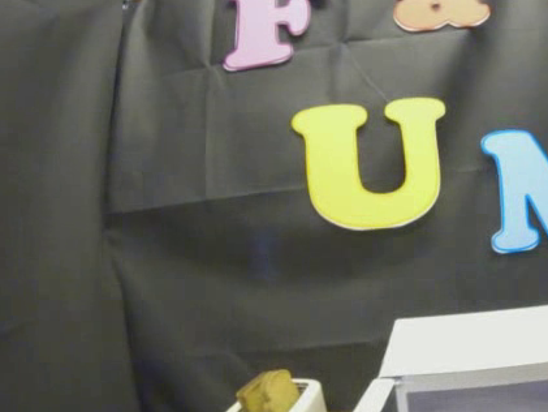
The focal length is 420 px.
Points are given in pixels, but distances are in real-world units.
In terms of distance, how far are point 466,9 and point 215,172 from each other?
834mm

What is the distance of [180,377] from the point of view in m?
0.958

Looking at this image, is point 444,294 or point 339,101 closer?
point 444,294

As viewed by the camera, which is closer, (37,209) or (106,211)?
(37,209)

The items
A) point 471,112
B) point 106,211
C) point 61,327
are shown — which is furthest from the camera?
point 106,211

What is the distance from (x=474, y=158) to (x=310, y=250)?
1.485 ft

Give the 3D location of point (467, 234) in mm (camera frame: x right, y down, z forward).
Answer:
(432, 66, 857)

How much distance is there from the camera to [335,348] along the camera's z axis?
0.892 metres

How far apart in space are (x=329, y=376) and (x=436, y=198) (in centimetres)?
53.2

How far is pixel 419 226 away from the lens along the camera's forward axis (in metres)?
0.886

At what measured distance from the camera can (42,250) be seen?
2.662ft

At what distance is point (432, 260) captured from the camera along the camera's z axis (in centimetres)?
87.1

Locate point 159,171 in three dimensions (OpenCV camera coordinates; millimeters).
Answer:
(-295, -103, 1032)

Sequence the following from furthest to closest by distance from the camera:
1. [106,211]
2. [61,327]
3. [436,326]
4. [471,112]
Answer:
[106,211] > [471,112] > [61,327] > [436,326]

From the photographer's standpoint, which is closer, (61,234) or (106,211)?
(61,234)

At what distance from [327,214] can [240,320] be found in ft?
1.130

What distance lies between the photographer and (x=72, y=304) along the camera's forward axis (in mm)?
843

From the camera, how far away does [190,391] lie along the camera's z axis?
952 millimetres

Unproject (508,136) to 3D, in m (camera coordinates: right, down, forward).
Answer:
(0.535, -0.203, 0.855)

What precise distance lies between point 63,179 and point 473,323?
0.932 meters

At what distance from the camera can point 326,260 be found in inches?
36.24

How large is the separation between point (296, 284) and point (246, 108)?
0.505m

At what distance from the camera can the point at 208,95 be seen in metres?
1.065
